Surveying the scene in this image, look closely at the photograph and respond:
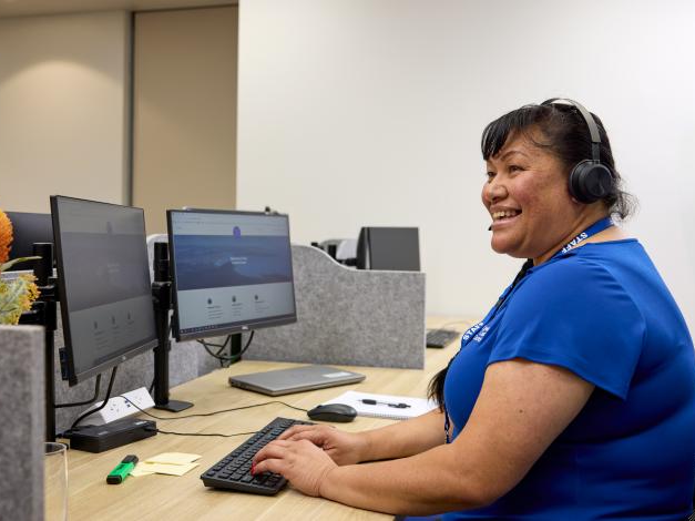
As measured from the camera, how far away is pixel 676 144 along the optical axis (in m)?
2.75

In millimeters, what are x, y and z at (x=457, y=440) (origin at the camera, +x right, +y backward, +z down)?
(131, -806, 215)

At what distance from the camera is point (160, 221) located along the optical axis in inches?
164

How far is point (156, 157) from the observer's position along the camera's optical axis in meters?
4.16

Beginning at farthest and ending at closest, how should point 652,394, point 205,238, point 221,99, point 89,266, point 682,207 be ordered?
1. point 221,99
2. point 682,207
3. point 205,238
4. point 89,266
5. point 652,394

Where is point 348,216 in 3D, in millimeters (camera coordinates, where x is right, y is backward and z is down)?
(5, -3124, -203)

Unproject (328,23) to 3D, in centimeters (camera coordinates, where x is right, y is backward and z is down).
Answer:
(-9, -312, -110)

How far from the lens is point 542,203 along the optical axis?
94 centimetres

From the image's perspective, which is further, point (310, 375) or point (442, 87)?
point (442, 87)

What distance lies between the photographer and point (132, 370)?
1409 millimetres

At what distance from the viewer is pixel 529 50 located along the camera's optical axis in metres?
2.91

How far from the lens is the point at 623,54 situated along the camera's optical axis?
2.81 m

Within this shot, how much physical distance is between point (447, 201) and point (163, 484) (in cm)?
227

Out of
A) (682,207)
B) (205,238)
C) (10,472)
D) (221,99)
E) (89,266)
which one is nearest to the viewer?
(10,472)

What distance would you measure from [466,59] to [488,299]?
1065mm

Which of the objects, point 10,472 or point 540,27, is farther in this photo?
point 540,27

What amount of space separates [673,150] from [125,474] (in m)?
2.54

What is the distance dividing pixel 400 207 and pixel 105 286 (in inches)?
82.3

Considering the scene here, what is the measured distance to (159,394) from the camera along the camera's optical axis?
1.37 m

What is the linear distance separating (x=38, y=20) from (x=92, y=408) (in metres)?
3.77

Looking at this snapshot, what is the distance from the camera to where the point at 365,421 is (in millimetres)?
1308

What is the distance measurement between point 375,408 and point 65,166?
11.5 ft

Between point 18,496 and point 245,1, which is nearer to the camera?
point 18,496
